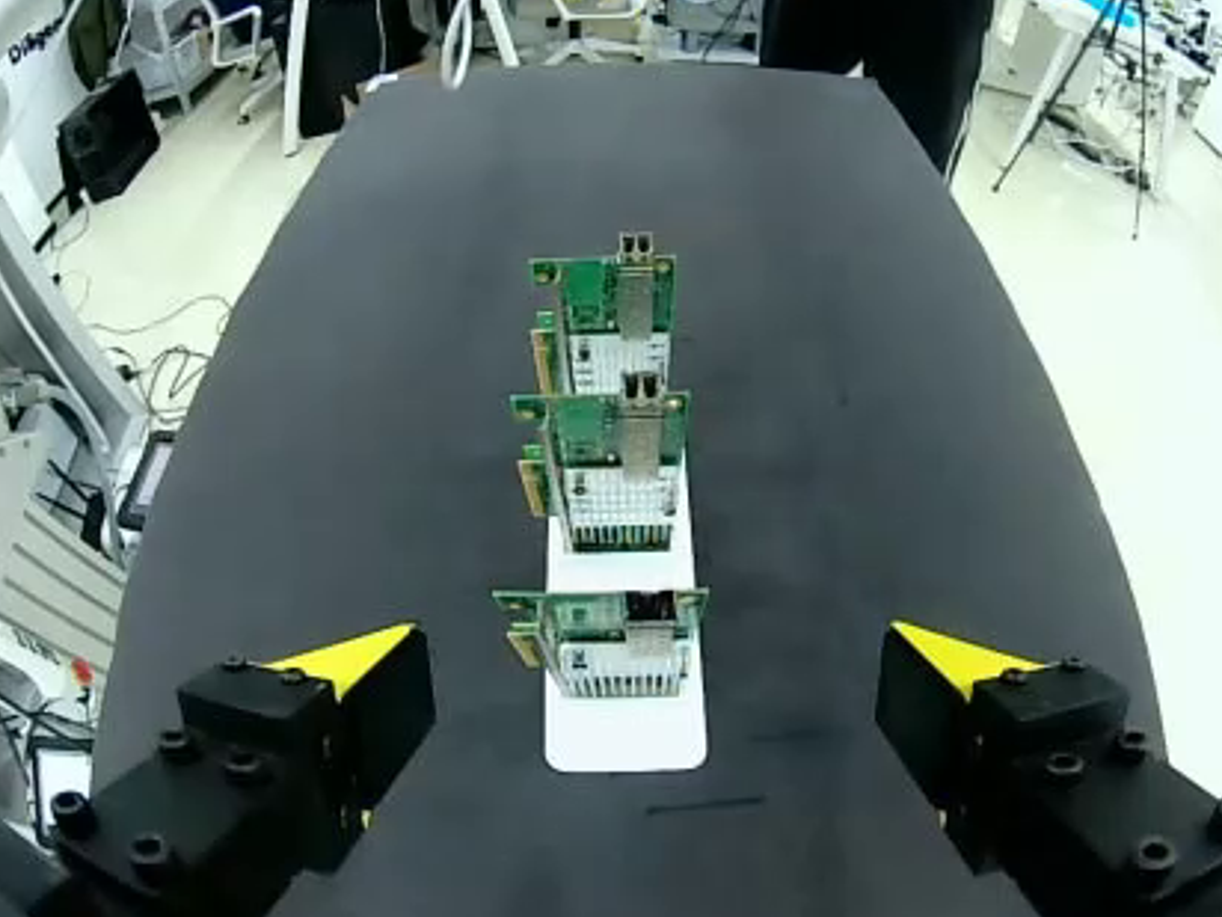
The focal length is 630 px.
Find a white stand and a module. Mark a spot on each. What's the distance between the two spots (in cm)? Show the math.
White stand: pixel (597, 734), depth ≈ 28.1 cm
Module: pixel (603, 330), depth ≈ 29.4 cm
Offset in the image plane ≈ 19.7 cm
Depth offset = 29.4 − 28.1 = 1.3 cm
Distance = √(offset in the image plane² + depth offset²) = √(19.7² + 1.3²) = 19.7 cm
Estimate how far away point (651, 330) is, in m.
0.294
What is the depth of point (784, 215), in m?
0.524
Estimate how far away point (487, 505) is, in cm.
35.6
